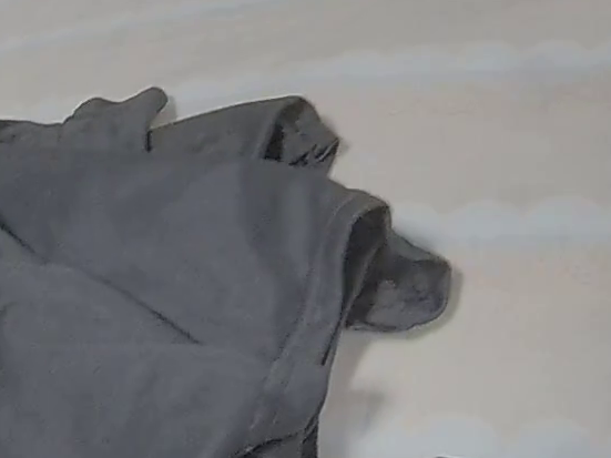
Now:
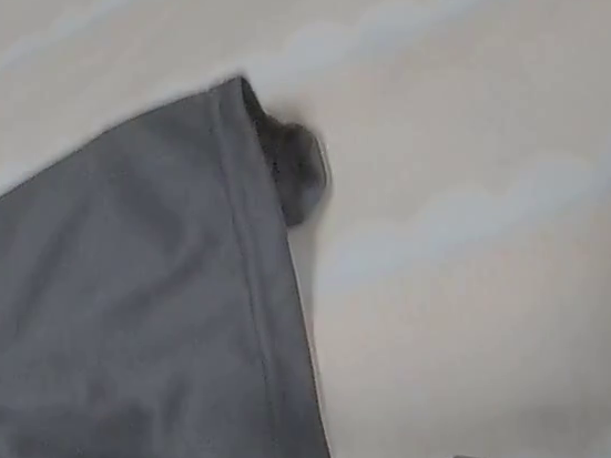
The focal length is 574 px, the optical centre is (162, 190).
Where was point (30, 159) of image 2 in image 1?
[215, 86]
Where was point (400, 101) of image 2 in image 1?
[543, 119]
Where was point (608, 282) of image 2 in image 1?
out of view
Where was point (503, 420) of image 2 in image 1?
[549, 387]
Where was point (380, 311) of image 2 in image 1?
[475, 271]
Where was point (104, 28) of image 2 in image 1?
[312, 1]
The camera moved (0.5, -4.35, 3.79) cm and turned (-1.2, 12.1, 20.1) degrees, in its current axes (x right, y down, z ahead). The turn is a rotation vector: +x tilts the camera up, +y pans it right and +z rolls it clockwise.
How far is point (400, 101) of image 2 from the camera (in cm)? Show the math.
Same point in image 1: (543, 119)
Lens distortion: too large to triangulate
Depth by eye ≈ 18.2 cm
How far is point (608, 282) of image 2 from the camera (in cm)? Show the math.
Same point in image 1: out of view, so can't triangulate
Depth by eye ≈ 13.2 cm
